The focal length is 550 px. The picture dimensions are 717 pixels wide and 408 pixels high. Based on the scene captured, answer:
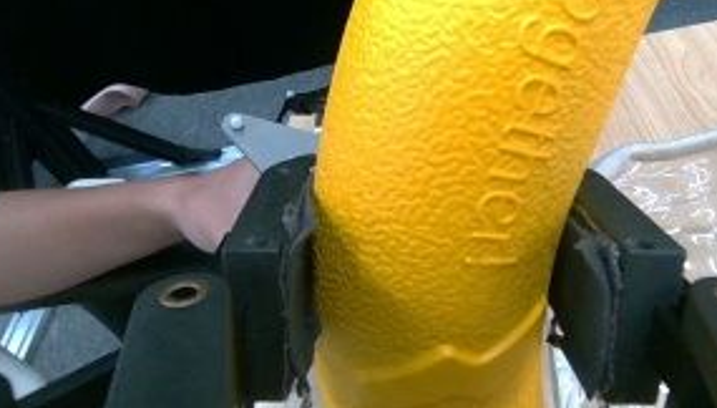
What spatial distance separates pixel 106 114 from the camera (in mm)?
1617

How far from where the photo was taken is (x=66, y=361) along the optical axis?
1153 millimetres

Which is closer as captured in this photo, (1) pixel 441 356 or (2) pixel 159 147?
(1) pixel 441 356

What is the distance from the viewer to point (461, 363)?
82 mm

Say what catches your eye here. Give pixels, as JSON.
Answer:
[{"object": "textured yellow ring", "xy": [451, 157]}]

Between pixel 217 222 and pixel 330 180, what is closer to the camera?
pixel 330 180

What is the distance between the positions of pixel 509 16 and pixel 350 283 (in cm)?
4.3

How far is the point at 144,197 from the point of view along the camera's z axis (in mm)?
356

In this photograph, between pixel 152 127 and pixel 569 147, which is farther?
pixel 152 127

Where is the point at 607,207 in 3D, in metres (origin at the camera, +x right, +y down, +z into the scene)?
(0.038, 0.001, 0.082)

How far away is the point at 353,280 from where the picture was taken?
8.1 centimetres

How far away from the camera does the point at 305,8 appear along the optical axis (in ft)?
3.991

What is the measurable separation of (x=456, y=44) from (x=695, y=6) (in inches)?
63.29

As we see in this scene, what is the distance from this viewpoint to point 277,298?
0.240ft

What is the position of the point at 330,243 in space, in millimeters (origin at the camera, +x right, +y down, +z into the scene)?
(-4, 6, 82)

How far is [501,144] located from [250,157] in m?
0.154

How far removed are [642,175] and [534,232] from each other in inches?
12.97

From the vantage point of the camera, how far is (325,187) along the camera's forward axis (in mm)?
82
